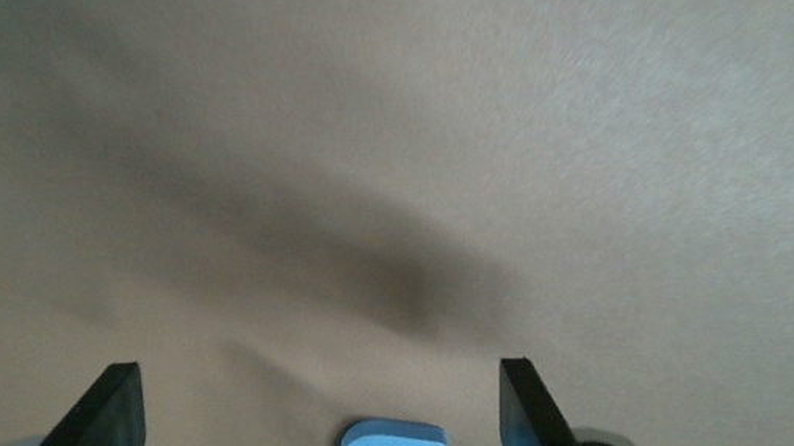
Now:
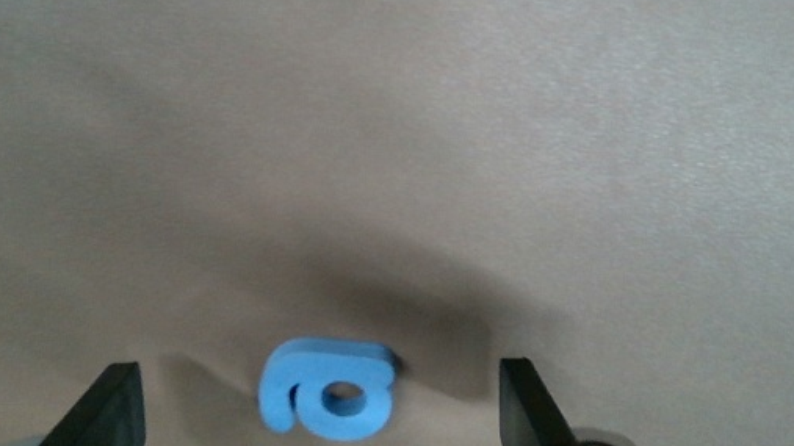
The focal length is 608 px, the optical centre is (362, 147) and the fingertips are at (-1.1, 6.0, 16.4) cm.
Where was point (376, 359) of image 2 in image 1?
[435, 442]
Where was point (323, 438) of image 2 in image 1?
out of view
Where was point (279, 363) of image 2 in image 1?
[355, 444]
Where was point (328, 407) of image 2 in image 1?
out of view
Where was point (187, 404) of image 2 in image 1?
out of view
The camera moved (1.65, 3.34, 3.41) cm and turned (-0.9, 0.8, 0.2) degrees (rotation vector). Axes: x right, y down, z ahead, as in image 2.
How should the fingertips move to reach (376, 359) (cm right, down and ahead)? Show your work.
Match in image 1: (435, 442)
Lens distortion: small
Corrected for the turn = (435, 442) rotated by (0.9, -0.8, -0.2) degrees = (427, 430)
Parallax in y = 430 − 359 = 71 px
Pixels from centre = 430 − 147 = 283 px
Depth = (focal length × move down − pixels from centre × move ahead) / parallax = (608 × 3.34 − 283 × 3.41) / 71 = (2030.72 − 965.03) / 71 = 1065.69 / 71 = 15.0 cm
Right of the camera = (x − centre x) × depth / focal length = (376 − 362) × 15.0 / 608 = 0.3 cm
Down from the camera = (y − centre y) × depth / focal length = (359 − 147) × 15.0 / 608 = 5.2 cm
Offset = (right, down, depth) − fingertips = (0.3, 5.2, 15.0) − (-1.1, 6.0, 16.4) = (1.4, -0.8, -1.4) cm
Between the fingers? yes
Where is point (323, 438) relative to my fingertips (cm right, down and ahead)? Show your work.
Match in image 1: out of view, so can't triangulate
Depth by eye ≈ 16.0 cm
Right of the camera = (x − centre x) × depth / focal length = (323 − 362) × 16.0 / 608 = -1.0 cm
Down from the camera = (y − centre y) × depth / focal length = (438 − 147) × 16.0 / 608 = 7.7 cm
Offset = (right, down, depth) − fingertips = (-1.0, 7.7, 16.0) − (-1.1, 6.0, 16.4) = (0.1, 1.7, -0.4) cm
Between the fingers? maybe
